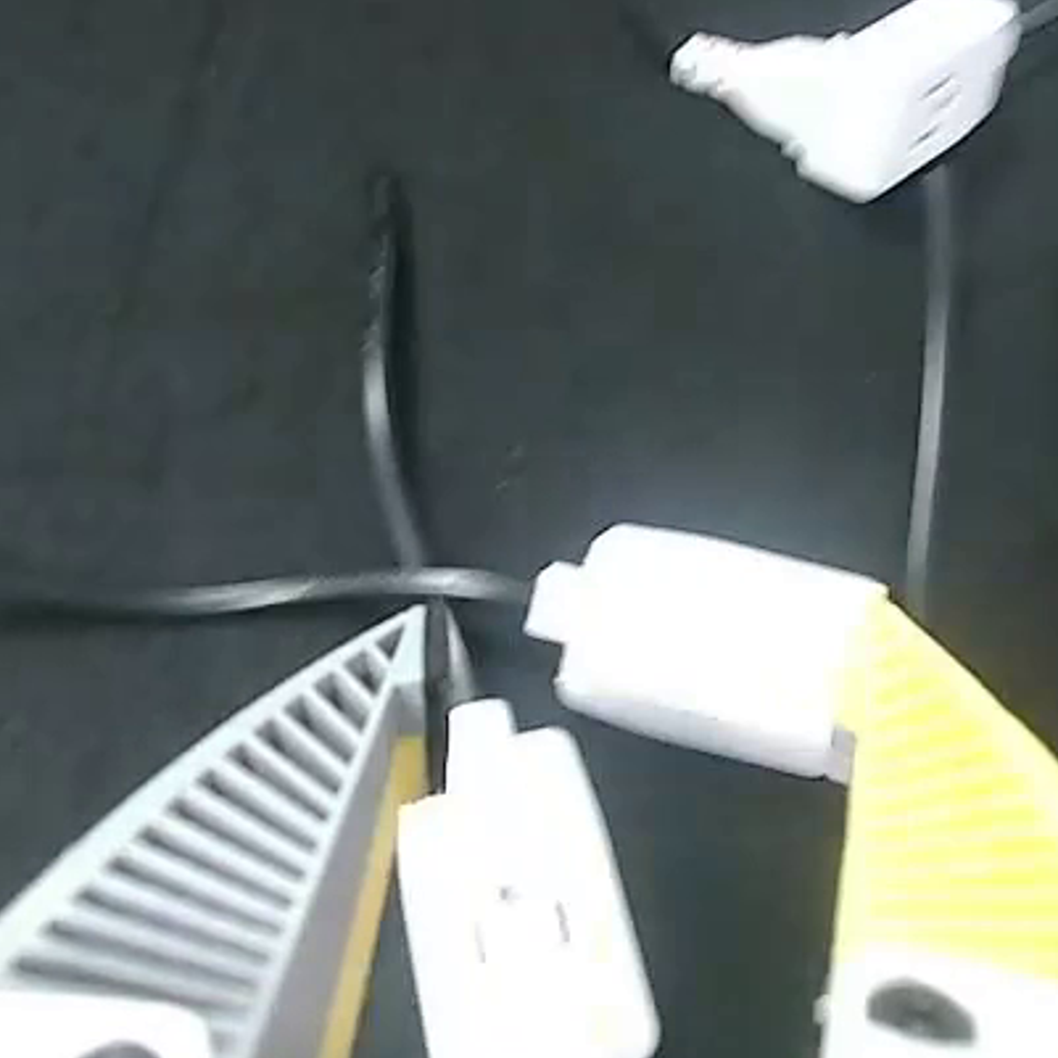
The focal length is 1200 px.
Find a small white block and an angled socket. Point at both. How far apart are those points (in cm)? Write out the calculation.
Small white block: at (515, 906), depth ≈ 17.3 cm
Angled socket: at (874, 91), depth ≈ 25.5 cm
Offset in the image plane ≈ 16.1 cm
Depth offset = 25.5 − 17.3 = 8.2 cm
Straight-line distance = √(offset in the image plane² + depth offset²) = √(16.1² + 8.2²) = 18.1 cm
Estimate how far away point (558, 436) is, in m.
0.23
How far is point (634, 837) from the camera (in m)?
0.20
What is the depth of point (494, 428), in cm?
23.5
